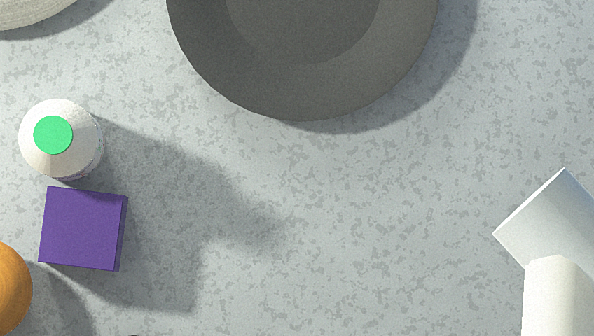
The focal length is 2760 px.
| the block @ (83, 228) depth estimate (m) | 2.20 |
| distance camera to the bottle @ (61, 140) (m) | 2.12 |
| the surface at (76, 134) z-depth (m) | 2.14 |
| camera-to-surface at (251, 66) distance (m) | 2.26 |
